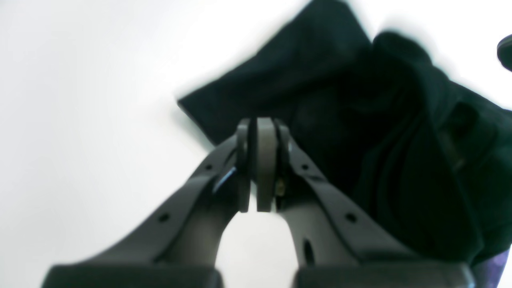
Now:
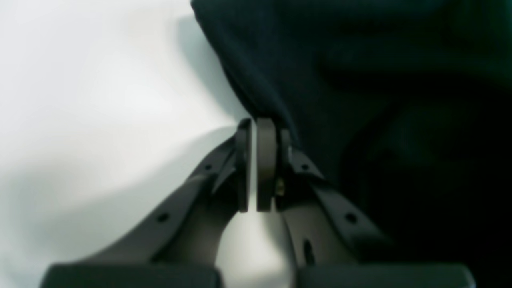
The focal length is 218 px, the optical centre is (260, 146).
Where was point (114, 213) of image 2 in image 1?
[143, 197]
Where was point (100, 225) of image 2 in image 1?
[135, 205]
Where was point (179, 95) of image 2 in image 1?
[177, 127]
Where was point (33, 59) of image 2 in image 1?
[102, 125]
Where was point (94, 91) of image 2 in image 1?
[133, 134]
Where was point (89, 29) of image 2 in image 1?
[131, 105]
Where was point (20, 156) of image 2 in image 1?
[92, 175]
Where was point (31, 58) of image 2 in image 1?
[101, 125]
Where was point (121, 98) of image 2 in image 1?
[147, 135]
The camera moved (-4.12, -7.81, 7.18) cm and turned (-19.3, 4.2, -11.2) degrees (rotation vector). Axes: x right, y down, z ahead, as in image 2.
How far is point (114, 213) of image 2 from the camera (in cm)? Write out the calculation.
Match in image 1: (143, 197)
Lens distortion: small
With the camera's turn undone = (143, 197) rotated by (19.3, -4.2, 11.2) degrees = (121, 97)
Shift in y = 97 − 213 = -116 px
Pixels from centre = 97 − 146 = -49 px
Depth = (focal length × move down − pixels from centre × move ahead) / shift = (218 × (-7.81) − (-49) × 7.18) / (-116) = (-1702.58 − (-351.82)) / (-116) = -1350.76 / (-116) = 11.6 cm
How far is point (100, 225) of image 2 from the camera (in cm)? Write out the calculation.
Match in image 1: (135, 205)
Lens distortion: small
With the camera's turn undone = (135, 205) rotated by (19.3, -4.2, 11.2) degrees = (113, 104)
Shift in y = 104 − 225 = -121 px
Pixels from centre = 104 − 146 = -42 px
Depth = (focal length × move down − pixels from centre × move ahead) / shift = (218 × (-7.81) − (-42) × 7.18) / (-121) = (-1702.58 − (-301.56)) / (-121) = -1401.02 / (-121) = 11.6 cm
